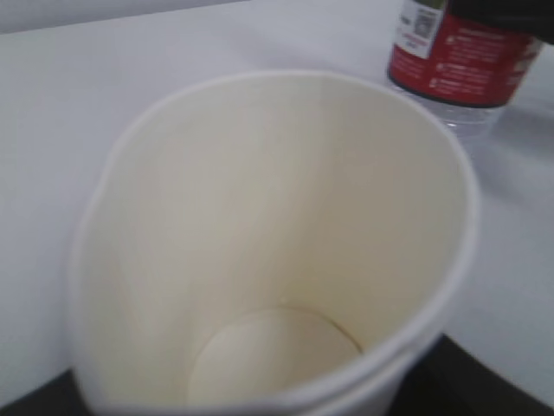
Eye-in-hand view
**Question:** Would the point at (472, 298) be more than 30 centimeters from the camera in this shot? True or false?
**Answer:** false

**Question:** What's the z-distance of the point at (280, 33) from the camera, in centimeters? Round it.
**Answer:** 36 centimeters

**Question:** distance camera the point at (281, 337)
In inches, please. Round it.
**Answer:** 6 inches

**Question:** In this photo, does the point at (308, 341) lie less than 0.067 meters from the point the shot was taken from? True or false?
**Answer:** false

